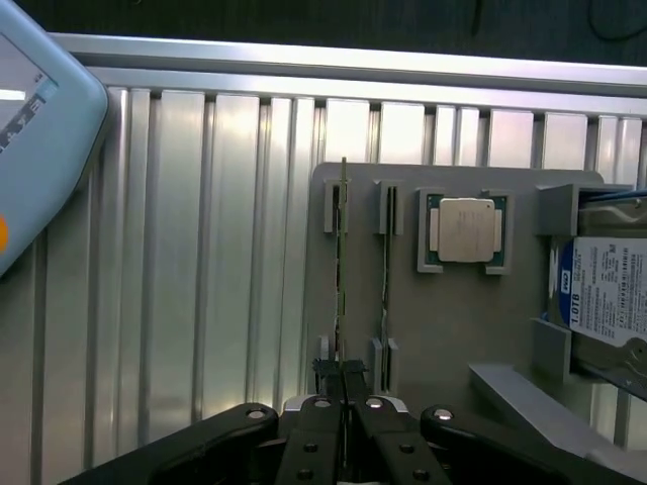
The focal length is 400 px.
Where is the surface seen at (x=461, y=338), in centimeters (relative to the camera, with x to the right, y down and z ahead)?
(10.0, 6.6, 28.5)

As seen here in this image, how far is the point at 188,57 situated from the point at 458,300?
26.1cm

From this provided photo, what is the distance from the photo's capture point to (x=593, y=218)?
0.763 ft

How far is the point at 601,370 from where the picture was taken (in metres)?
0.225

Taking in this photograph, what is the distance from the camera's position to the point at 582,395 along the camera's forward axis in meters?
0.289

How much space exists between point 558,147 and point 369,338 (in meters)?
0.196

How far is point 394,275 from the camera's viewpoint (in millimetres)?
283

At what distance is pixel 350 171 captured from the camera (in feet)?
0.927

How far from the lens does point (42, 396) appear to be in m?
0.296

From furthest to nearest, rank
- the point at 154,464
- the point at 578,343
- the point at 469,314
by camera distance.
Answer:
the point at 469,314 → the point at 578,343 → the point at 154,464

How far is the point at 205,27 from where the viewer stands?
1133mm

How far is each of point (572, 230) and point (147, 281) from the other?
29.0cm

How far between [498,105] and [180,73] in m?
0.232

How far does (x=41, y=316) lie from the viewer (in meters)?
0.294

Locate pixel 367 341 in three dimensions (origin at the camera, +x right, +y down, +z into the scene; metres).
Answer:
(0.032, 0.067, 0.285)

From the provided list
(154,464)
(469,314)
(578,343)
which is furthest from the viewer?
(469,314)

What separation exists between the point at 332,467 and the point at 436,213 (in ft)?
0.714

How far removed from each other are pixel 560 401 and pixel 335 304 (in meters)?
0.180

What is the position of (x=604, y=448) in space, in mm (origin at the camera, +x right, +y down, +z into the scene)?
(119, 85, 166)

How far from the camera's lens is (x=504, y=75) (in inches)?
11.26

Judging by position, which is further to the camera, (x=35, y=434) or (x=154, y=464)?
(x=35, y=434)

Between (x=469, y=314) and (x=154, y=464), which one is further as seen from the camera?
(x=469, y=314)
